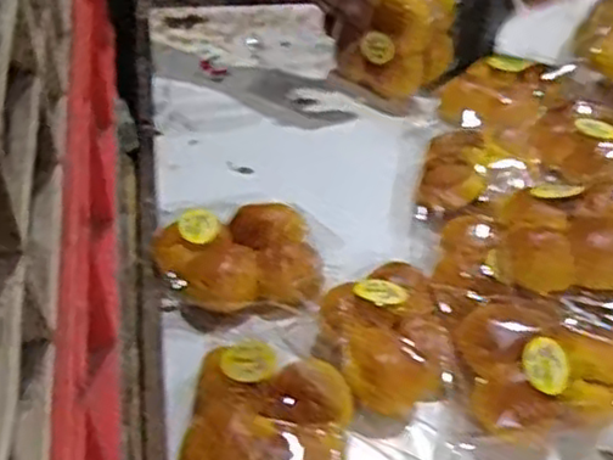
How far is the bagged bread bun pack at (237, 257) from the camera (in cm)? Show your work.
Edges: (156, 265), (317, 252)
Real size ≈ 12.9 cm
Size in pixels = √((317 − 156)² + (265 − 252)²) = 162 px
Focal length ≈ 820 px
Depth = focal length × real size / size in pixels = 820 × 12.9 / 162 = 65.3 cm
